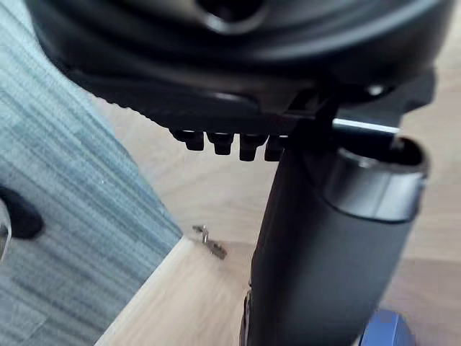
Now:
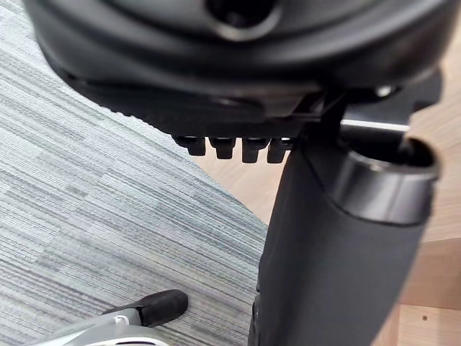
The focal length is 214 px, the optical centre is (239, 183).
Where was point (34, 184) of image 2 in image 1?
out of view
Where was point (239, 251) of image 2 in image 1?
[114, 213]
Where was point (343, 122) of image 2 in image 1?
moved
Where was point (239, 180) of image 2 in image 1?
[127, 126]
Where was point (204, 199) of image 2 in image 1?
[89, 141]
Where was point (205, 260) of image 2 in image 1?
[61, 211]
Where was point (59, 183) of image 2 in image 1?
out of view
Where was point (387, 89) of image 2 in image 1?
moved
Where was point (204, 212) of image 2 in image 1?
[82, 155]
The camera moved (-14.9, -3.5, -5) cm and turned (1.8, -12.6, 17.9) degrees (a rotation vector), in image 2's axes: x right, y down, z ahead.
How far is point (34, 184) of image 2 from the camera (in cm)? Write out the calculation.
In image 1: out of view, so can't triangulate
Depth ≈ 51.5 cm
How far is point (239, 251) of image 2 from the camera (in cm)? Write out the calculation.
In image 1: (114, 213)
Lens distortion: small
Without the rotation = (114, 213) rotated by (-1.8, 12.6, -17.9) degrees = (184, 244)
Shift in x = 184 − 239 = -55 px
Pixels from centre = 184 − 239 = -55 px
Depth = (focal length × move right − pixels from centre × move ahead) / shift = (214 × (-14.9) − (-55) × (-5)) / (-55) = (-3188.6 − 275) / (-55) = -3463.6 / (-55) = 63.0 cm
